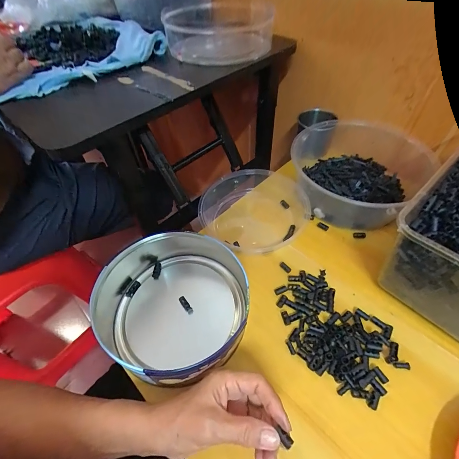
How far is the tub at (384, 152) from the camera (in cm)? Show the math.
Opposite edges: (292, 162), (439, 162)
Actual size ≈ 27.6 cm
Apparent size = 439 - 292 = 147 px
Focal length ≈ 260 px
Depth = focal length × actual size / apparent size = 260 × 27.6 / 147 = 48.8 cm
